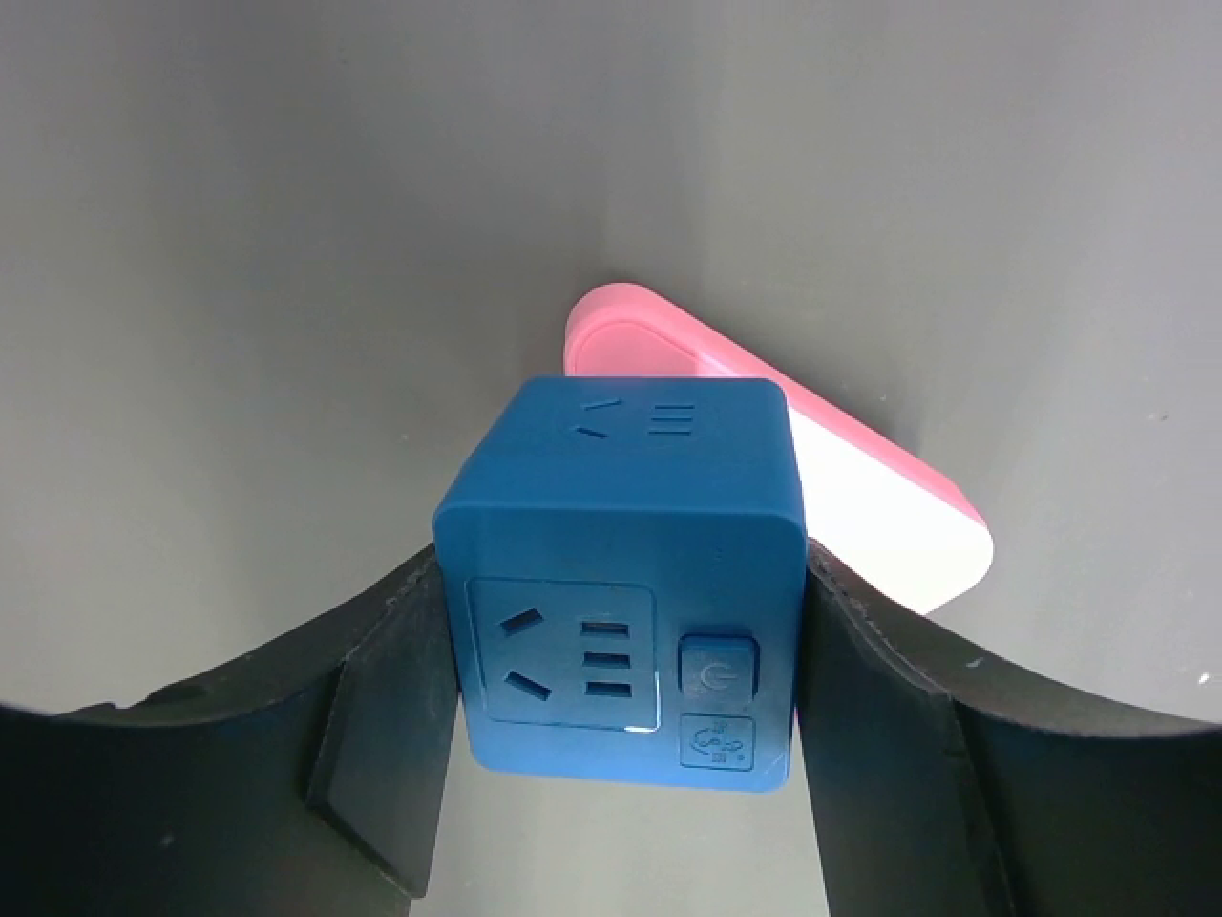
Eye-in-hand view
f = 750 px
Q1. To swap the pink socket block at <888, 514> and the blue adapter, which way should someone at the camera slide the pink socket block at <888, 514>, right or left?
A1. Left

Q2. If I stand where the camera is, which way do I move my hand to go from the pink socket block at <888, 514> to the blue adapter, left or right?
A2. Left

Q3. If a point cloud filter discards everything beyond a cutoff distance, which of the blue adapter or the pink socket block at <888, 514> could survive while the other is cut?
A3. The blue adapter

